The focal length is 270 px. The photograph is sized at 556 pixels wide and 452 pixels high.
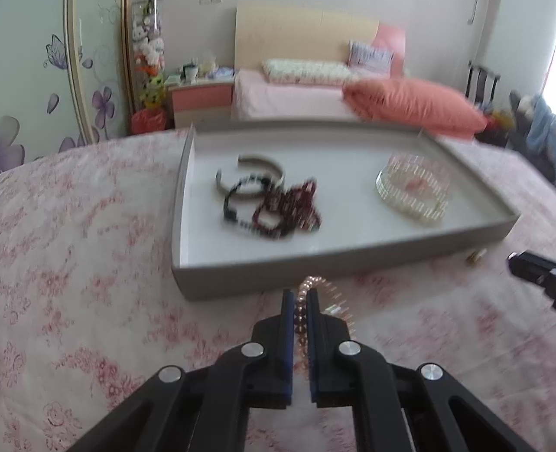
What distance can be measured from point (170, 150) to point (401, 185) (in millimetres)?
275

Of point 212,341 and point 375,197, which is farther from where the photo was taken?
point 375,197

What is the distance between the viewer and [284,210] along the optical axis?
0.217 m

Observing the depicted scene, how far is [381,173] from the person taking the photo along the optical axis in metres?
0.267

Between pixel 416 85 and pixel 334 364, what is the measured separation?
4.764 feet

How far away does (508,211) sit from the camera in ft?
0.686

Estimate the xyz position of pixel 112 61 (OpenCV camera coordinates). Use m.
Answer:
(-1.179, -1.133, 1.317)

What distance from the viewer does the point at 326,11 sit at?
1577 millimetres

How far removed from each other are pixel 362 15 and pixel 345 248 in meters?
2.440

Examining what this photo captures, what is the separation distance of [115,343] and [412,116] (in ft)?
4.218

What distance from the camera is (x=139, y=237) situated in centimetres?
19.8

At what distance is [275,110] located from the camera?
1.225 meters

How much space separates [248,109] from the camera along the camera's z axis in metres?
1.241

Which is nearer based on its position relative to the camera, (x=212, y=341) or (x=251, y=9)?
(x=212, y=341)

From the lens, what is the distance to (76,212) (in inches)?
8.55

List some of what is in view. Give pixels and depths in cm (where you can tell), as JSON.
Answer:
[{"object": "silver bangle", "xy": [251, 175]}, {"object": "grey tray", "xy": [344, 260], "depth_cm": 16.0}, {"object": "rose-gold bead bracelet", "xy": [323, 296]}]

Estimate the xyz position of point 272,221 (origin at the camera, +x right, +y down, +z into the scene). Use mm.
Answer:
(-4, -4, 215)

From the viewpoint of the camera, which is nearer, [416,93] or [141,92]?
[416,93]
